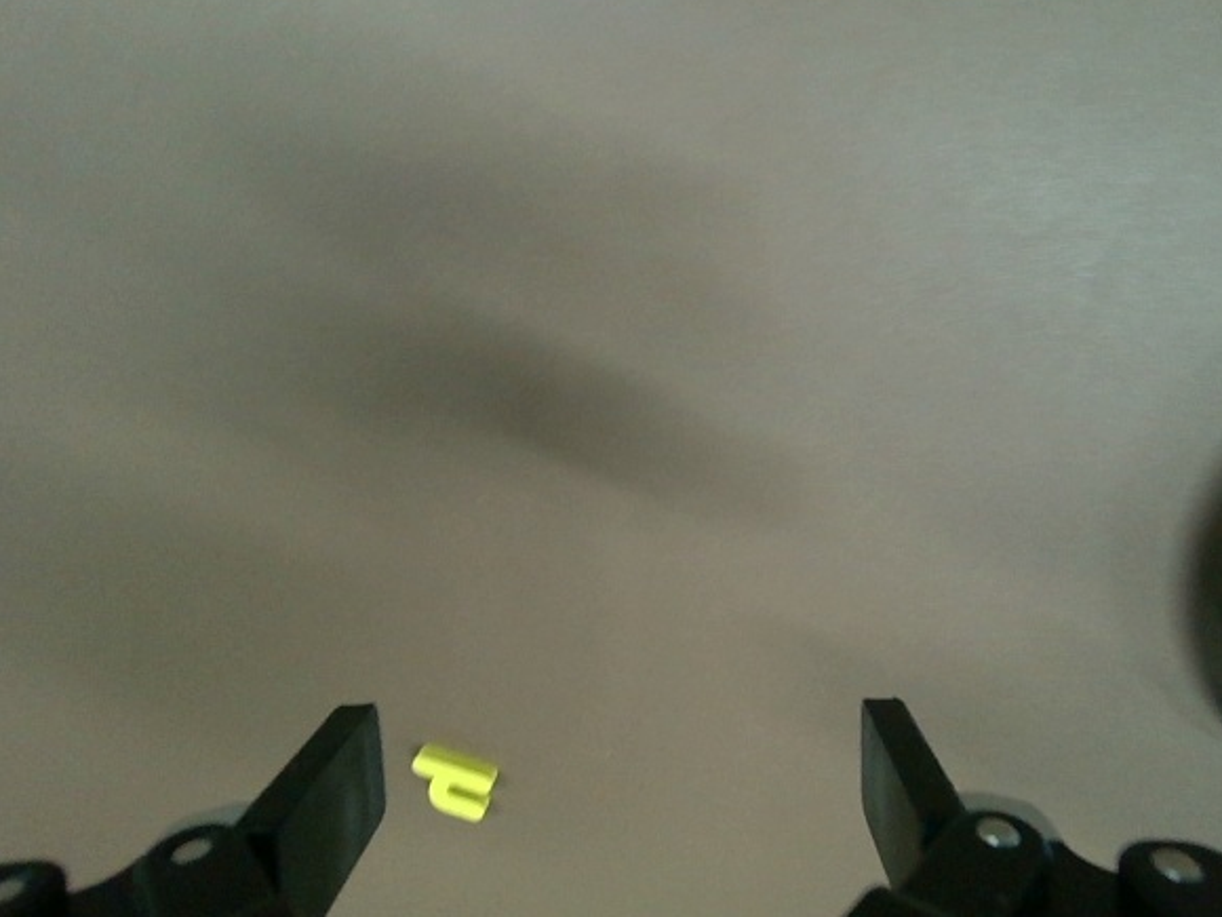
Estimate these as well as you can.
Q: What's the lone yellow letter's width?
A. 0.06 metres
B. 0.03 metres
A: B
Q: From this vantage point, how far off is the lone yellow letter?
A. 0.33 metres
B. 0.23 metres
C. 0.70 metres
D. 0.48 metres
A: A
